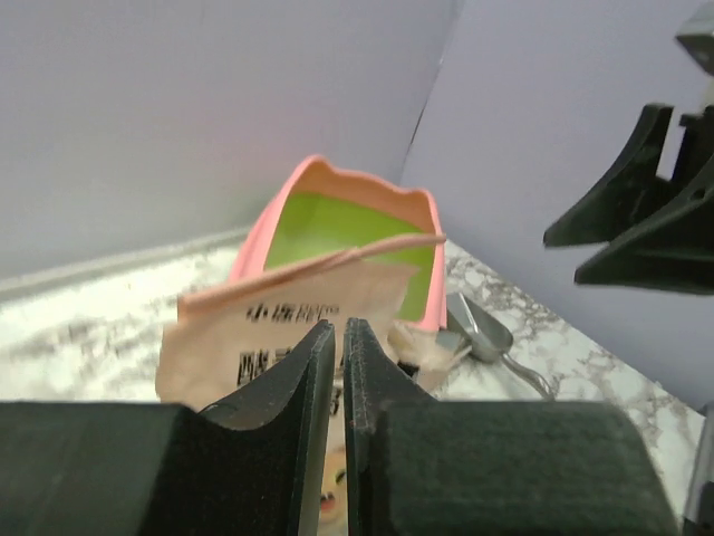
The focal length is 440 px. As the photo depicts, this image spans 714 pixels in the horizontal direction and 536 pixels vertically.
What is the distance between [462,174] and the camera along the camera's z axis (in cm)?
93.8

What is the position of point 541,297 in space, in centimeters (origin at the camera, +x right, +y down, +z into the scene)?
(36.5, 4.8, 88.1)

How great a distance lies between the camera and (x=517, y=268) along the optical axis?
905 millimetres

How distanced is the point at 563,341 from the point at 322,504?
587mm

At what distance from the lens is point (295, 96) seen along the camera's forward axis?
679mm

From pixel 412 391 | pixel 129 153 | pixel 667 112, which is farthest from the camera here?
pixel 129 153

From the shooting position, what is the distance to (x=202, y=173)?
64.0 cm

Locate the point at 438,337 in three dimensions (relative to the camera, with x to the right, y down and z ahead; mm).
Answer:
(75, 61, 420)

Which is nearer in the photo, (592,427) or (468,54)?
(592,427)

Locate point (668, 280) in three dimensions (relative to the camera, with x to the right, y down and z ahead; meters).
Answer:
(0.193, 0.004, 0.271)

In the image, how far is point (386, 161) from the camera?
967mm

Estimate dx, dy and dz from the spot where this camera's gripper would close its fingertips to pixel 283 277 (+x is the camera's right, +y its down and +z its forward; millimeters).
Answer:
(-40, -16, 117)

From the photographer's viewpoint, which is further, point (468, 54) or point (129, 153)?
point (468, 54)

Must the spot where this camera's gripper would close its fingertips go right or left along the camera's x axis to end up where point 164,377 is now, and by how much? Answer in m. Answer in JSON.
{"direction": "left", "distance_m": 0.111}

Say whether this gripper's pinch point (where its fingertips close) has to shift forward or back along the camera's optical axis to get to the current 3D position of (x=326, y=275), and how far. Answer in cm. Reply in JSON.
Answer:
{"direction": "forward", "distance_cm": 13.5}

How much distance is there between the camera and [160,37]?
49.0 cm

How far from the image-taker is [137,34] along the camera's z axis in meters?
0.472

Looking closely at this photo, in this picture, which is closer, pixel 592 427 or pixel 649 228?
pixel 592 427

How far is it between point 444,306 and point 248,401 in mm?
536

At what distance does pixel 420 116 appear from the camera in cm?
96.1

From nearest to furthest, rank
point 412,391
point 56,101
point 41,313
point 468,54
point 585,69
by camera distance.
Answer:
point 412,391 → point 56,101 → point 41,313 → point 585,69 → point 468,54

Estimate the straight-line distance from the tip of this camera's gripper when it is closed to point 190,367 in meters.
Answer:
0.156

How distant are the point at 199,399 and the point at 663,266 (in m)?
0.302

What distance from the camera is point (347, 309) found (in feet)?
1.037

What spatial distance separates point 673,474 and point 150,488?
0.760 metres

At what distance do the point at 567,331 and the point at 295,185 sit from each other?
1.813 ft

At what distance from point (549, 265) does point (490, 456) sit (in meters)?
0.909
